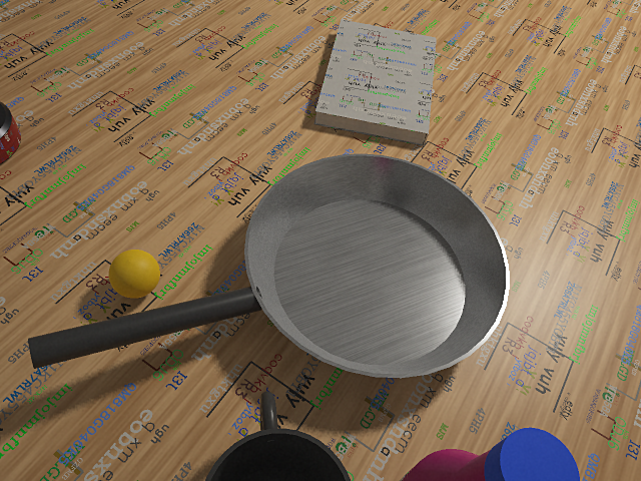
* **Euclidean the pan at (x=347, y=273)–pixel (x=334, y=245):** 34 mm
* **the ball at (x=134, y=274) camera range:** 444 mm
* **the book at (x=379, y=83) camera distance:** 653 mm
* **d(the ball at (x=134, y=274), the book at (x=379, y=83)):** 382 mm
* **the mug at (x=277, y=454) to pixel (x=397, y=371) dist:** 116 mm
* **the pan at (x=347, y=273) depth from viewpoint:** 507 mm
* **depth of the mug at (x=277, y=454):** 366 mm
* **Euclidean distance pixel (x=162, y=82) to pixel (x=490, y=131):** 407 mm
